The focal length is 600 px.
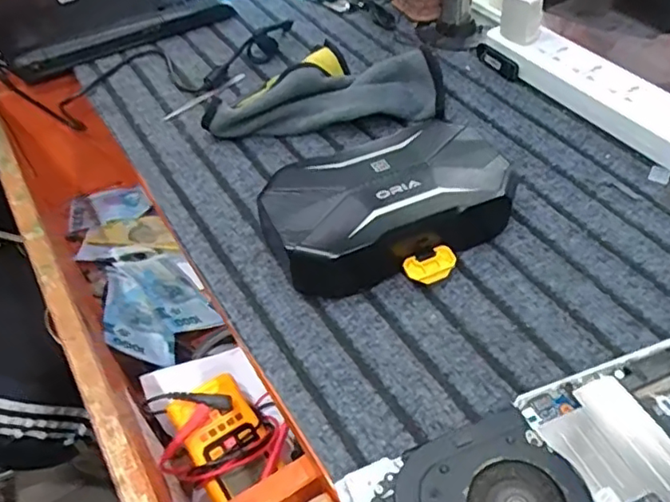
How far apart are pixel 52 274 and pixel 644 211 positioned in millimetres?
463

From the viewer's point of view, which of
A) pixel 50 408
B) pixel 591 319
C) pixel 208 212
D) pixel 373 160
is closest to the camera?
pixel 591 319

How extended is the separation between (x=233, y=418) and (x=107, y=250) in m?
0.343

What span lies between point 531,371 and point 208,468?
0.247 m

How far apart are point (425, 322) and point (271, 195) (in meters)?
0.146

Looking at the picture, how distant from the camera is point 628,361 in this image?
352 mm

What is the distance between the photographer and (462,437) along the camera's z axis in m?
0.324

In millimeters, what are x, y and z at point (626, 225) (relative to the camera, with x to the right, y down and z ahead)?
(231, -20, 456)

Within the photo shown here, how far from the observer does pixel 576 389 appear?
1.117ft

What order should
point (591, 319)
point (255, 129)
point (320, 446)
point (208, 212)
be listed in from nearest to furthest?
1. point (320, 446)
2. point (591, 319)
3. point (208, 212)
4. point (255, 129)

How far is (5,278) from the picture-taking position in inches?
29.29

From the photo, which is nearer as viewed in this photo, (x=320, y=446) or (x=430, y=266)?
(x=320, y=446)

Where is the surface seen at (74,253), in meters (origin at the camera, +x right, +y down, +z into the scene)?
(-0.313, 0.003, 0.754)

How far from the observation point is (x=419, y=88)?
57.8cm

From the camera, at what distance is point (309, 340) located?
0.409 meters

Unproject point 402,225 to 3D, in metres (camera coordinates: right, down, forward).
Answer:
(0.047, -0.018, 0.412)

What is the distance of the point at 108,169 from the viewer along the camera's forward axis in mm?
844

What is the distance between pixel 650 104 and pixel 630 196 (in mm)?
97

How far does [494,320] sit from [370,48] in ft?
1.302

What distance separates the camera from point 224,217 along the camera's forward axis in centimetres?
49.8

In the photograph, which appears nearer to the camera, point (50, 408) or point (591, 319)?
point (591, 319)

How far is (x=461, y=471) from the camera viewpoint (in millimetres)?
310

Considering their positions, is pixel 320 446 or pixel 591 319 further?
pixel 591 319
